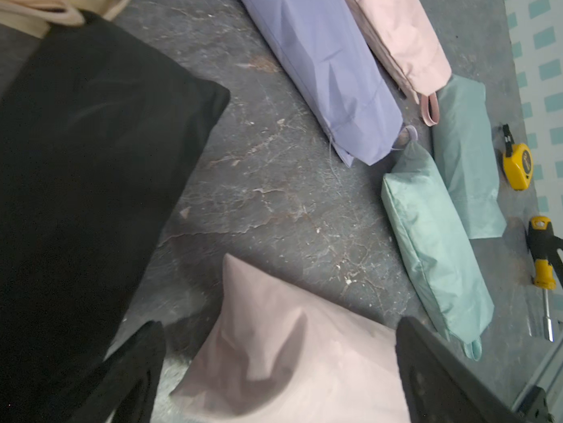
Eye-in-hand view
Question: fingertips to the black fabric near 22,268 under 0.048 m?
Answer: Nope.

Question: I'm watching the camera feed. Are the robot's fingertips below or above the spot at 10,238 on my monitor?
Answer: Below.

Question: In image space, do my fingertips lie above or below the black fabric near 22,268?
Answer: Below.

